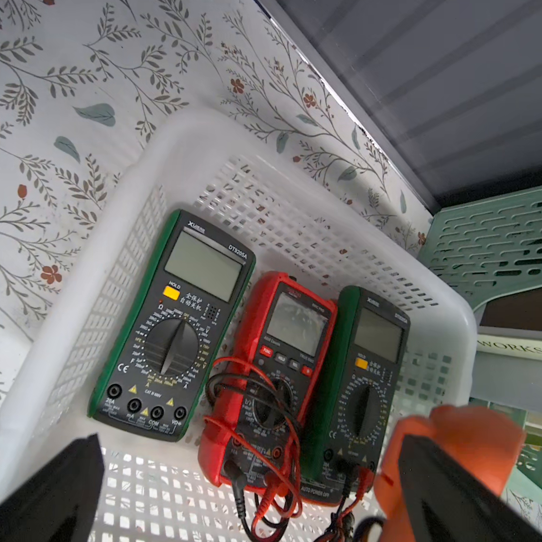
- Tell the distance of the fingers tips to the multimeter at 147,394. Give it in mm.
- Estimated at 177 mm.
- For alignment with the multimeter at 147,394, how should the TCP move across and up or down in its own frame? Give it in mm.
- It's 77 mm left and 105 mm down in the gripper's frame.
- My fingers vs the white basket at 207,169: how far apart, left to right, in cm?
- My estimate is 2.9 cm left.
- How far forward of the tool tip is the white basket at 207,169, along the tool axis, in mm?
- 186 mm in the pointing direction.
